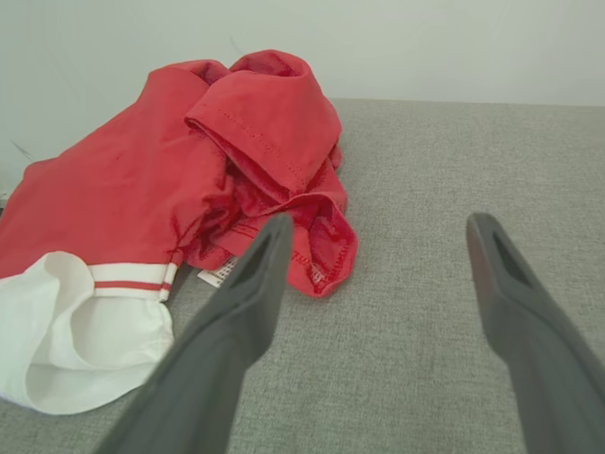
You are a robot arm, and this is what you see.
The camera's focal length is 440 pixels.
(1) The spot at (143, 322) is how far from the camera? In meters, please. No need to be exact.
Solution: roughly 0.24 meters
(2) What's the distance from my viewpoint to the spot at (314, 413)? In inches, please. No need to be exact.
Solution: roughly 8 inches
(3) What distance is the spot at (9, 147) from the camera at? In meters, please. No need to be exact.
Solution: roughly 0.90 meters
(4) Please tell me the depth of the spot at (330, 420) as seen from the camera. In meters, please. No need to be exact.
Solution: roughly 0.19 meters
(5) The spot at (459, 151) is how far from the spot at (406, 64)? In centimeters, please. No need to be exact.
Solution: roughly 31 centimeters
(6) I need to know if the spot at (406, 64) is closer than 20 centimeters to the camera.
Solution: no
